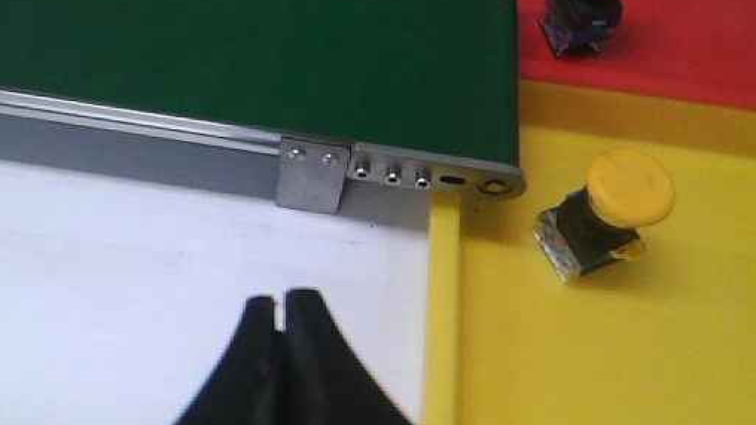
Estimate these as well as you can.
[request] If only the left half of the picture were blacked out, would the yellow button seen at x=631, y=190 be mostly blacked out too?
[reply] no
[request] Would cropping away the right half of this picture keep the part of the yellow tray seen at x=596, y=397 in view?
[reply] no
